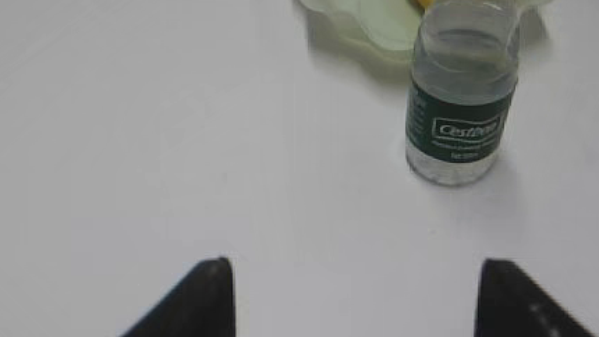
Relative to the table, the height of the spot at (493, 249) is 0.000 m.
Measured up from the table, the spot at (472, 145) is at 0.042 m.
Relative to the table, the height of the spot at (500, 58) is 0.105 m.
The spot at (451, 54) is 0.107 m above the table.
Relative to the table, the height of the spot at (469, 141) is 0.046 m.
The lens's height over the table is 0.352 m.
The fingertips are 0.242 m off the table.
